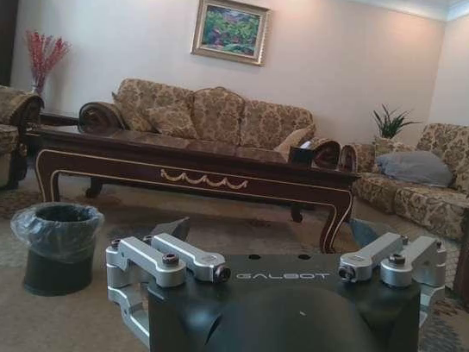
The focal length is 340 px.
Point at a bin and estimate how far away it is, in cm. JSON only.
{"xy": [58, 244], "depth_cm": 114.5}
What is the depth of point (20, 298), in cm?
111.1
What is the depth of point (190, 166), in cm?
176.9
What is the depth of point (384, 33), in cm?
403.0
